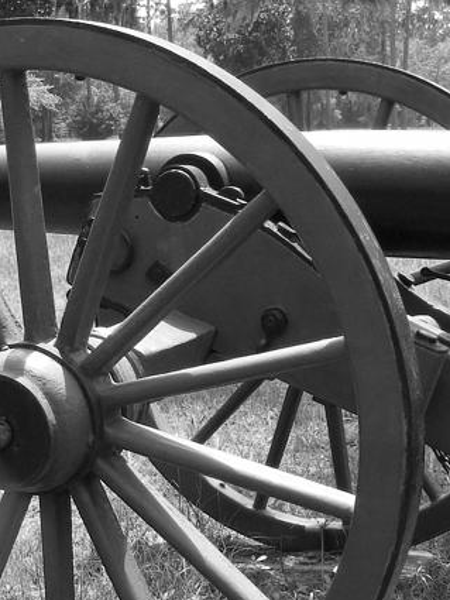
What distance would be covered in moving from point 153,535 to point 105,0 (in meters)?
27.2

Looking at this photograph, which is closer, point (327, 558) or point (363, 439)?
point (363, 439)

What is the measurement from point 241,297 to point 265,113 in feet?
2.38

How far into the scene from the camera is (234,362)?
2.28 metres

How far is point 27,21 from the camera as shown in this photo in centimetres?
232

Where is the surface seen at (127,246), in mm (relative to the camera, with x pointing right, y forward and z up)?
(-236, 2899, 130)

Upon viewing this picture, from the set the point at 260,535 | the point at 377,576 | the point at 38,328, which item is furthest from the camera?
the point at 260,535

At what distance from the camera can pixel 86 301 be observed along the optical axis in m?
2.41

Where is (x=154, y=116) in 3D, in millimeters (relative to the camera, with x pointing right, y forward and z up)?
(-132, 2245, 340)

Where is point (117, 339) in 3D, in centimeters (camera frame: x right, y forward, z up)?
(-21, 235, -8)

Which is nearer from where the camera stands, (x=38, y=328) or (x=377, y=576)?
(x=377, y=576)

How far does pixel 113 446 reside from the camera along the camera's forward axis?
95.5 inches

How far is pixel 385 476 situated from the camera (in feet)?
6.76

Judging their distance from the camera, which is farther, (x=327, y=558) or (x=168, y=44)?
(x=327, y=558)

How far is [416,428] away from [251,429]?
3.37 metres

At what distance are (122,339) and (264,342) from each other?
47 centimetres

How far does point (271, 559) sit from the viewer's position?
3866 millimetres

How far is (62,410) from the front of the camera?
7.66 feet

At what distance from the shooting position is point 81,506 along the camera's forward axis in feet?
8.01

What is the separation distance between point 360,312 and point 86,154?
1.25 meters

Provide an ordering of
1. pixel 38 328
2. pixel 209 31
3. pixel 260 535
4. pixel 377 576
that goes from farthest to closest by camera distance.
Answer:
pixel 209 31
pixel 260 535
pixel 38 328
pixel 377 576

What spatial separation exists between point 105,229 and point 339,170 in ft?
2.14

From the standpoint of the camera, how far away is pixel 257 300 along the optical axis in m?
2.72
